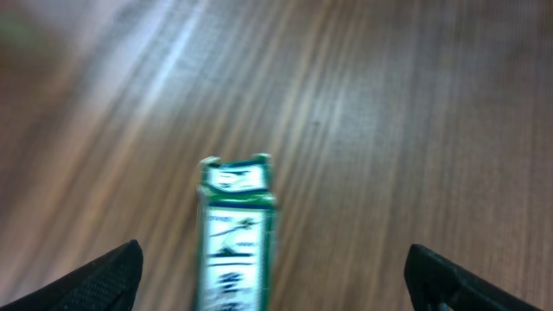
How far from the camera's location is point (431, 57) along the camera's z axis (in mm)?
154

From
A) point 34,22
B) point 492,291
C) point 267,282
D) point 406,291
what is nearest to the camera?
point 492,291

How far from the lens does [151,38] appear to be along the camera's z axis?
154mm

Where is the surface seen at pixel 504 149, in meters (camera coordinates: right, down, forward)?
(0.119, -0.003, 0.144)

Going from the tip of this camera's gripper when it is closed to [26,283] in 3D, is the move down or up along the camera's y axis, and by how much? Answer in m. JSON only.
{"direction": "down", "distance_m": 0.024}

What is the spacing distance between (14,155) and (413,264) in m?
0.18

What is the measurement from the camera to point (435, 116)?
0.15 m

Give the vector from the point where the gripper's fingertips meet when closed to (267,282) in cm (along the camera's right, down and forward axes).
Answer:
(-0.2, 1.3, 1.0)

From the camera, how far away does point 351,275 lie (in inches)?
5.11

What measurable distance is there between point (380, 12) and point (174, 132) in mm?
133

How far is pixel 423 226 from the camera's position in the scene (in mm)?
135

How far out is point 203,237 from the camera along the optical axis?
103 millimetres

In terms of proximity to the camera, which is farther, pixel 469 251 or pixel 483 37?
pixel 483 37

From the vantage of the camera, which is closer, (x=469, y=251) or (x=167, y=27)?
(x=469, y=251)

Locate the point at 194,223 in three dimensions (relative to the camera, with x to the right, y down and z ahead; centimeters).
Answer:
(-3.8, 3.3, 13.4)

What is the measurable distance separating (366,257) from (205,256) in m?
0.08

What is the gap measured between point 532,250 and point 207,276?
0.15 meters

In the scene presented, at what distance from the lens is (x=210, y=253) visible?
10.2cm

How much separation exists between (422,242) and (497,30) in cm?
12.8

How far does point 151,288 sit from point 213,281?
46 mm

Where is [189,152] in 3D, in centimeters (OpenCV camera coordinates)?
(-4.2, -0.1, 14.1)

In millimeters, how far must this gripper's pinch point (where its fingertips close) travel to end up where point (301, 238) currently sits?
41

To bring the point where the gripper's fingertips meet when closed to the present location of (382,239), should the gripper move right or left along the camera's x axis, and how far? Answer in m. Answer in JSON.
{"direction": "right", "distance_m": 0.052}

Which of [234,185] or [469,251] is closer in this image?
[234,185]

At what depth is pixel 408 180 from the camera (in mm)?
139

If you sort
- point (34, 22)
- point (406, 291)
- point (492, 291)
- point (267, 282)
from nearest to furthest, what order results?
point (492, 291) < point (267, 282) < point (406, 291) < point (34, 22)

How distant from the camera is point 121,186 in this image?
0.14m
